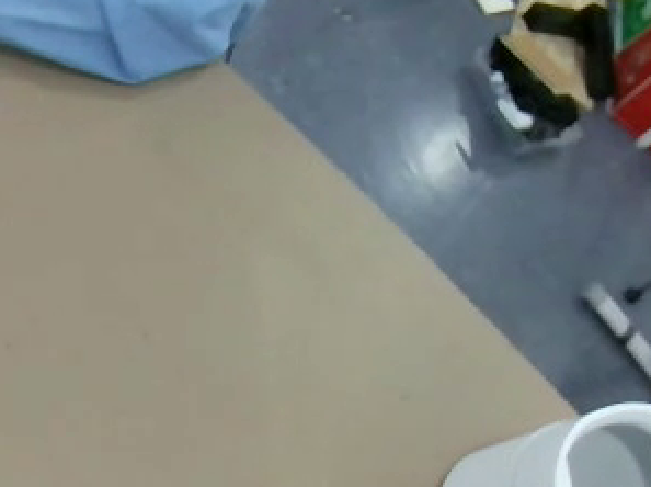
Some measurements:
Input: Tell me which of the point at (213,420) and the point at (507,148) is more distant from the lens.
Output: The point at (507,148).
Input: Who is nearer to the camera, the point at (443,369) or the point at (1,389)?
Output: The point at (1,389).
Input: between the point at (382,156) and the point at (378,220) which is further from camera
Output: The point at (382,156).
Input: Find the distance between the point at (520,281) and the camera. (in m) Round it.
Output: Approx. 1.82 meters.
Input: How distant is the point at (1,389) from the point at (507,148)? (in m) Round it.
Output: Approx. 1.69 meters.
